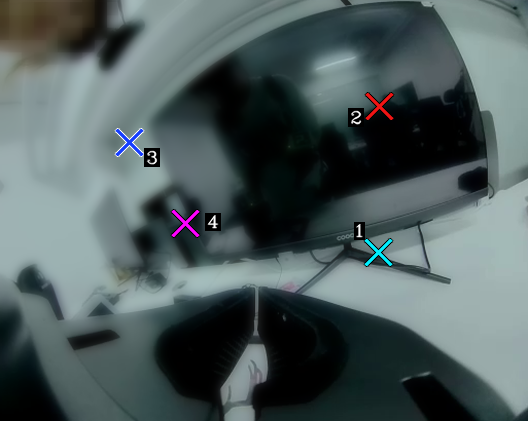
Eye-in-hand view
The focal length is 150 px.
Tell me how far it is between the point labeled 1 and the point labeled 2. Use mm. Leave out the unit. 296
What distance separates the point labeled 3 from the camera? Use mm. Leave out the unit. 862
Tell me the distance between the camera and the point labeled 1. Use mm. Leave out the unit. 308
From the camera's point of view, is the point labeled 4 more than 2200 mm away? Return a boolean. false
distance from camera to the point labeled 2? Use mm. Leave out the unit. 164
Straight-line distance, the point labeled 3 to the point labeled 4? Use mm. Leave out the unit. 749
